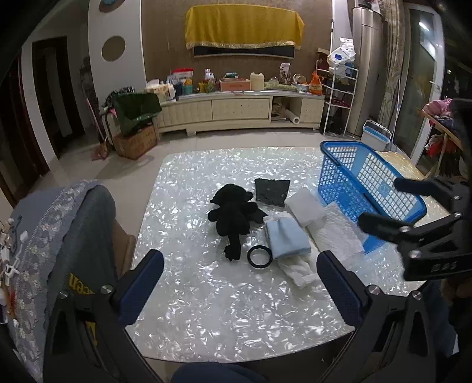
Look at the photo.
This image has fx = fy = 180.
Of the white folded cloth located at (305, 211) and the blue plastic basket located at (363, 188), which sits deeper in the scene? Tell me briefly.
Farther: the white folded cloth
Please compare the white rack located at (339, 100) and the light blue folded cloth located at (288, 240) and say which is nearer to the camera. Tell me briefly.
Looks like the light blue folded cloth.
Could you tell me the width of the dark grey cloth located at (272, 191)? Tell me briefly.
Somewhere near 7.8 centimeters.
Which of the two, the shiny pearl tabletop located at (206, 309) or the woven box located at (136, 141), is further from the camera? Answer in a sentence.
The woven box is more distant.
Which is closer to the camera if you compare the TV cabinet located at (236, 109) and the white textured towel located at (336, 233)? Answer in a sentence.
The nearer one is the white textured towel.
